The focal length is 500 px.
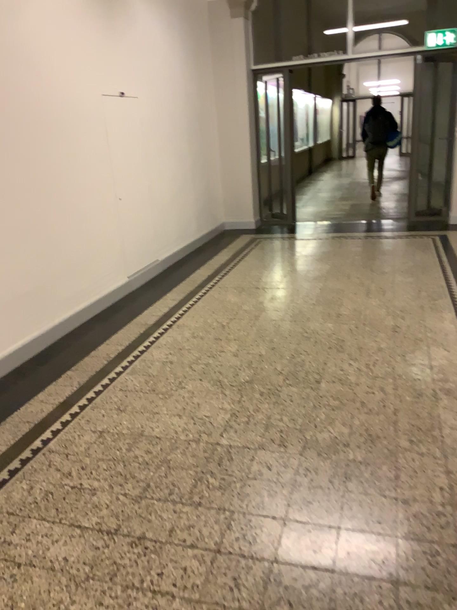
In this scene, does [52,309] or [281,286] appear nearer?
[52,309]

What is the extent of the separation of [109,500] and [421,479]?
4.12 feet

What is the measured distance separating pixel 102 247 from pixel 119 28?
6.72 ft

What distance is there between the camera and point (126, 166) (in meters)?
4.79

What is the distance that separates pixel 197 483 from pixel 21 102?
2.73 metres

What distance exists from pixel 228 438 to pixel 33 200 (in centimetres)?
223

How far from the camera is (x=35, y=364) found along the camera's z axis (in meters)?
3.35

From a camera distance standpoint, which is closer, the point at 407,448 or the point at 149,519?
the point at 149,519

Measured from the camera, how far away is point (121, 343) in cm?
357

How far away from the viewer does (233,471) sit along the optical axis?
2.15m

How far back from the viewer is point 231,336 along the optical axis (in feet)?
11.7

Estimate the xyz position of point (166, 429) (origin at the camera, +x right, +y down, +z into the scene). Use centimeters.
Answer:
(-30, 65, 250)

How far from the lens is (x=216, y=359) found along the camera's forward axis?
3.21 meters

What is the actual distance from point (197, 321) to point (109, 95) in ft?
7.29

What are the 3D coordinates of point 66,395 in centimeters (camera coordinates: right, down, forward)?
(-92, 56, 289)

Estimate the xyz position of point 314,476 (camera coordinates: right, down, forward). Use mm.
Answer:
(358, 736, 2084)

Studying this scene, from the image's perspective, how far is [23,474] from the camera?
7.30 feet

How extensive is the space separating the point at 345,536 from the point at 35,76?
3405mm

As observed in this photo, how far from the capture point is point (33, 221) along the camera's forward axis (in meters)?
3.54

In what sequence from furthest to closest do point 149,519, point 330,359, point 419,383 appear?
1. point 330,359
2. point 419,383
3. point 149,519

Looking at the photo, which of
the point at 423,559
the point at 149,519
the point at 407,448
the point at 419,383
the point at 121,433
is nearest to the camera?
the point at 423,559

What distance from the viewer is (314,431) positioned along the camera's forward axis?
239 centimetres

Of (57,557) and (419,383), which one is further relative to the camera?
(419,383)
